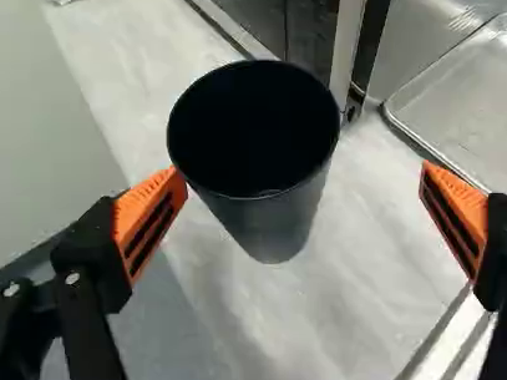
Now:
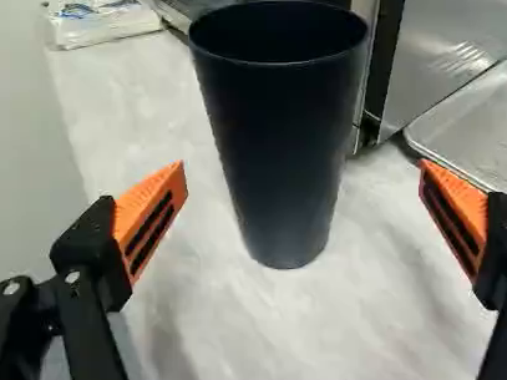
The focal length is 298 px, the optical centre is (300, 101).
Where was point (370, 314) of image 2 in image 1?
[342, 252]
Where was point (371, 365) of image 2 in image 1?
[340, 286]
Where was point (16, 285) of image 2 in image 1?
on the gripper
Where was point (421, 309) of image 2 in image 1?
[379, 249]
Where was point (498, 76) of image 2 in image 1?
[484, 36]
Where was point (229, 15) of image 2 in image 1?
moved
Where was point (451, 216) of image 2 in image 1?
on the gripper
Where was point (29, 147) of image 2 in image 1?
[40, 90]
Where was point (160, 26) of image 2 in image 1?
out of view
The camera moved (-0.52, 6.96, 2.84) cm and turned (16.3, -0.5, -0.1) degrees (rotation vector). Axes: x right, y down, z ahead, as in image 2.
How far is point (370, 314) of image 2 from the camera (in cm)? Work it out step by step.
In image 1: (342, 252)
Lens distortion: small
With the camera's turn undone = (342, 252) rotated by (-16.3, 0.5, 0.1) degrees = (354, 381)
Shift in y = 381 − 314 = 67 px
Pixels from centre = 381 − 101 = 280 px
Depth = (focal length × move down − pixels from centre × move ahead) ÷ shift = (298 × 6.96 − 280 × 2.84) ÷ 67 = (2074.08 − 795.2) ÷ 67 = 1278.88 ÷ 67 = 19.1 cm
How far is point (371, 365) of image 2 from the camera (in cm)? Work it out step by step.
In image 1: (340, 286)
Lens distortion: small
With the camera's turn undone = (340, 286) rotated by (-16.3, 0.5, 0.1) degrees = (353, 434)
Shift in y = 434 − 365 = 69 px
Pixels from centre = 434 − 101 = 333 px
Depth = (focal length × move down − pixels from centre × move ahead) ÷ shift = (298 × 6.96 − 333 × 2.84) ÷ 69 = (2074.08 − 945.72) ÷ 69 = 1128.36 ÷ 69 = 16.4 cm
